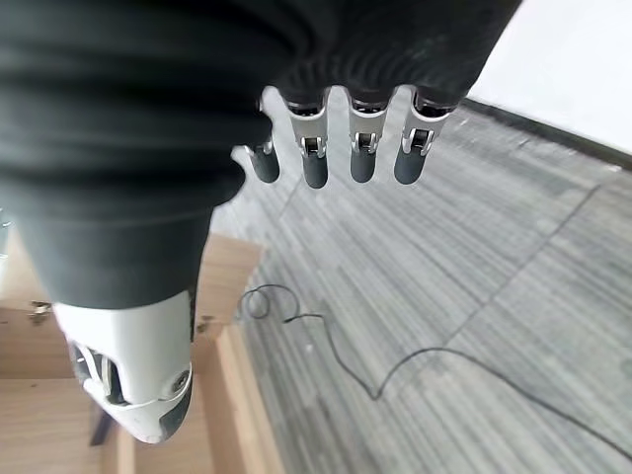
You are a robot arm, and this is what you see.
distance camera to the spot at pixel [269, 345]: 1280 mm
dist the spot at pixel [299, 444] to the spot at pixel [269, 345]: 383 mm
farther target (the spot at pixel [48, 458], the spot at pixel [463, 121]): The spot at pixel [48, 458]
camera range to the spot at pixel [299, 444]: 1012 mm
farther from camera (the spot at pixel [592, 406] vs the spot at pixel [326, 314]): The spot at pixel [326, 314]
